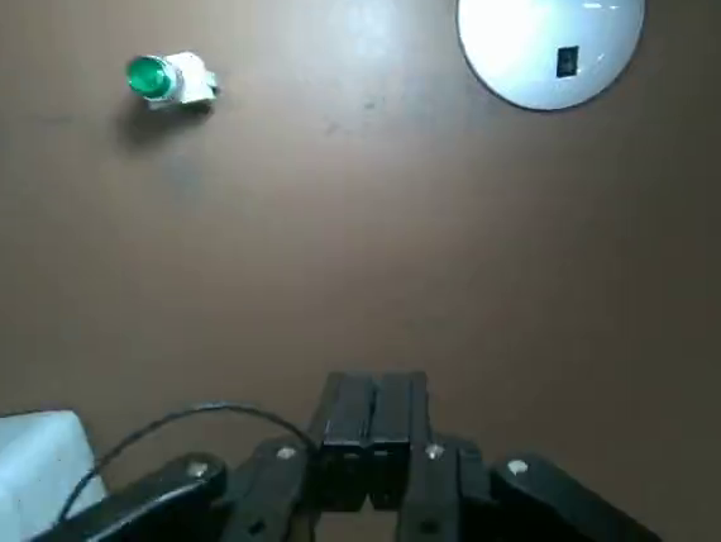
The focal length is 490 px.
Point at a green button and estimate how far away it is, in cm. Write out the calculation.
Position in the image: (149, 80)
Endpoints: (128, 77), (170, 77)
Span in the image = 170 − 128 = 42 px
Physical span ≈ 2.3 cm
Distance from the camera = focal length × physical span / span in the image = 490 × 2.3 / 42 = 26.8 cm
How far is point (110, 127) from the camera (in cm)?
37.0
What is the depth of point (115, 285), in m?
0.398
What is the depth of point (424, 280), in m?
0.413
